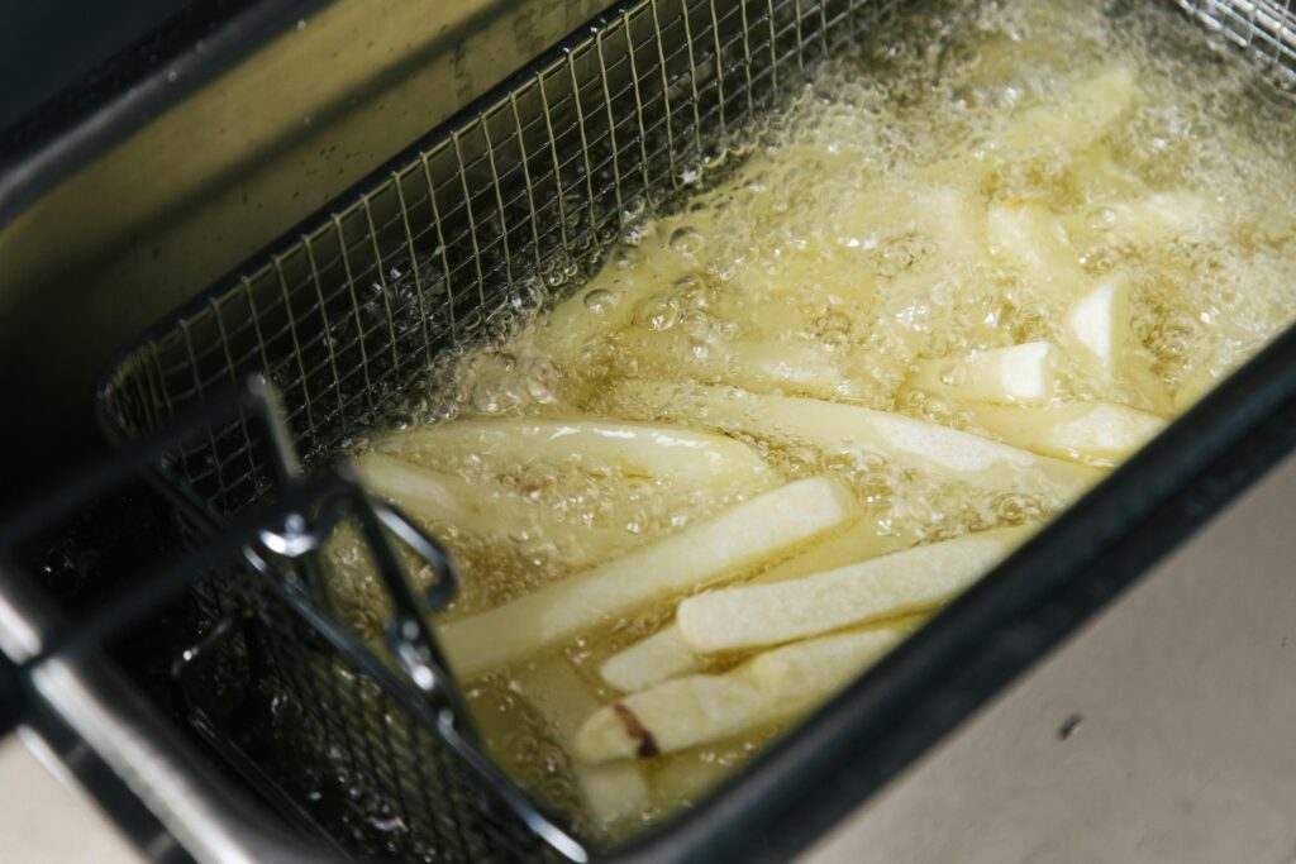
- how long is the thing, the french fry @ (856, 435)
a: 0.205 m
b: 0.044 m
c: 0.095 m
d: 0.020 m
- c
